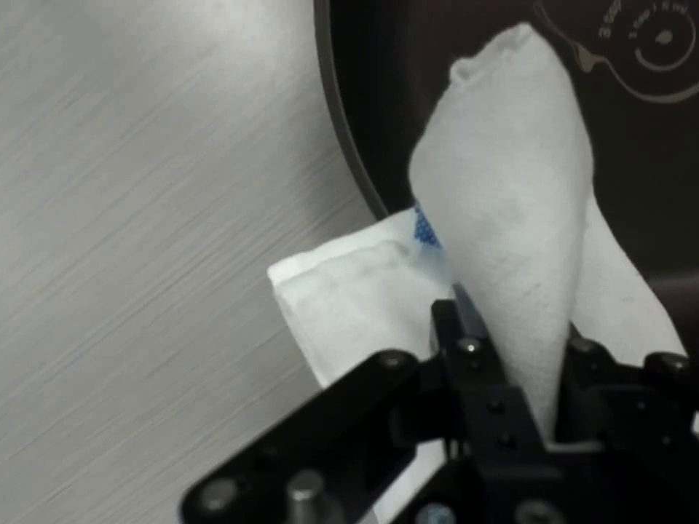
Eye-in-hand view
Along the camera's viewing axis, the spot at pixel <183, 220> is 29.2 centimetres out.
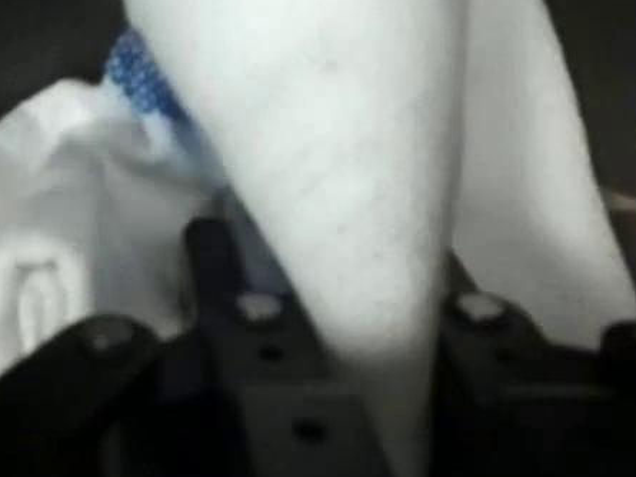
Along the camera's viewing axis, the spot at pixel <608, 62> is 15.9 centimetres out.
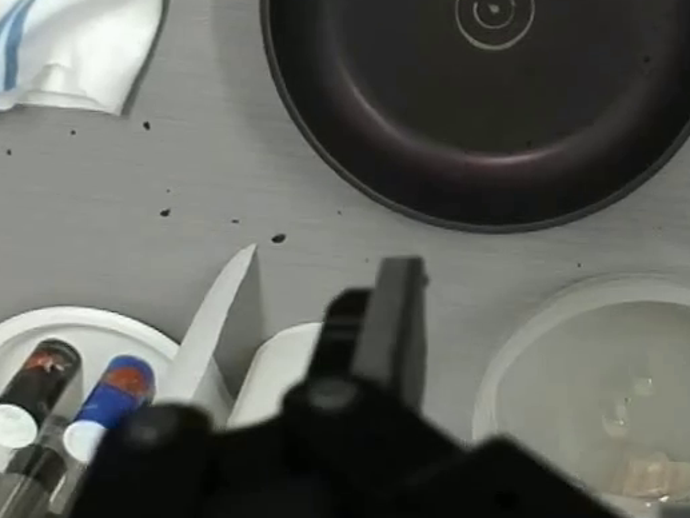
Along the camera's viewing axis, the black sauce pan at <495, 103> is 68.6 centimetres out.
